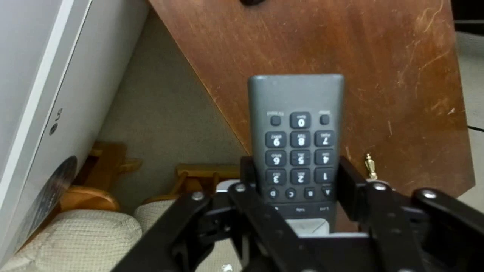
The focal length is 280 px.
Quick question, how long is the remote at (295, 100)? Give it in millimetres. 79 mm
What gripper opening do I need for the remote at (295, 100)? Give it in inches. 1.8 in
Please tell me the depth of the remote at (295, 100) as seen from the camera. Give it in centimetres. 14.3 cm
